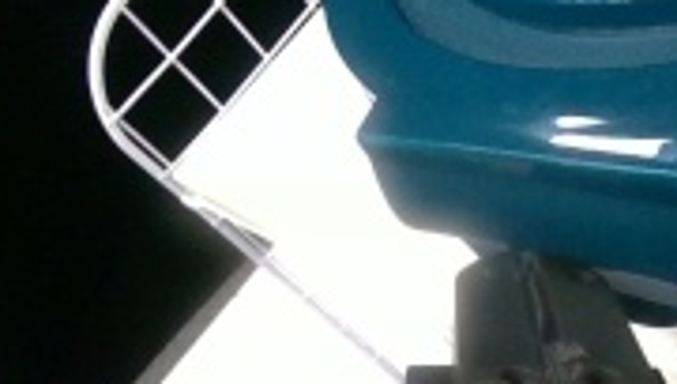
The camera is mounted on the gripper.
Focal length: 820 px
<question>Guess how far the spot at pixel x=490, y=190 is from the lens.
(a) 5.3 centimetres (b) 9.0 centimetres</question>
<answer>b</answer>
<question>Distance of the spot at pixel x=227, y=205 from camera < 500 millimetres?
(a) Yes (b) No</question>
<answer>a</answer>
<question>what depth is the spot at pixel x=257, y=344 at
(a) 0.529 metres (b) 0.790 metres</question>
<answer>a</answer>
